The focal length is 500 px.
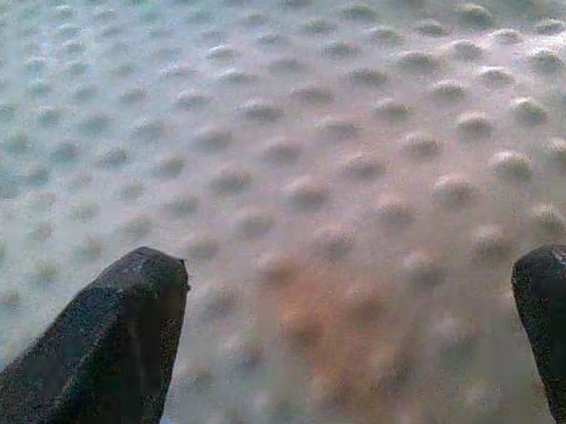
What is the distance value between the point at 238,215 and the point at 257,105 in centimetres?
3.8

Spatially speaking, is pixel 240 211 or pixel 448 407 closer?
pixel 448 407

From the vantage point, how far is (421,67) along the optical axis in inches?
6.05

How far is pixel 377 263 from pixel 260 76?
75 mm

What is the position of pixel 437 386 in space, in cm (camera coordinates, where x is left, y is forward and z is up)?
(-3.5, 10.9, -4.0)

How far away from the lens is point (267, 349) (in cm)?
11.9

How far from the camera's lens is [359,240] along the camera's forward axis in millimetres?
125

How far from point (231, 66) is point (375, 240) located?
0.080 m

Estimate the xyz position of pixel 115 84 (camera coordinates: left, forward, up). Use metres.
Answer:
(0.058, 0.176, 0.044)

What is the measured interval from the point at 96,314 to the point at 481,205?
0.096 m

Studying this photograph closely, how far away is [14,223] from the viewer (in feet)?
0.517

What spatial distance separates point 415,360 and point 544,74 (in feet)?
0.320

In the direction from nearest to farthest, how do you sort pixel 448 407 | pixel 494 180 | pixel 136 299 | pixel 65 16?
pixel 136 299
pixel 448 407
pixel 494 180
pixel 65 16

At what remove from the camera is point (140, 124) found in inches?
6.38

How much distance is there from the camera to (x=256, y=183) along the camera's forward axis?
0.139 meters

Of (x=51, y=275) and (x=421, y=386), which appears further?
(x=51, y=275)

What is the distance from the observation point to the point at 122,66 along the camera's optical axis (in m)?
0.181

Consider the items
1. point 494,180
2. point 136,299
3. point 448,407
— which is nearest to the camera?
point 136,299

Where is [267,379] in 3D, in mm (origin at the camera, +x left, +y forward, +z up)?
(4, 118, -41)

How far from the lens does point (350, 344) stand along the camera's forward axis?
117 millimetres

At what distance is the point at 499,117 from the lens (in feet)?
0.456

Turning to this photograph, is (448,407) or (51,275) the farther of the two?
(51,275)

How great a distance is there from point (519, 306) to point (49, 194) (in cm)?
13.9
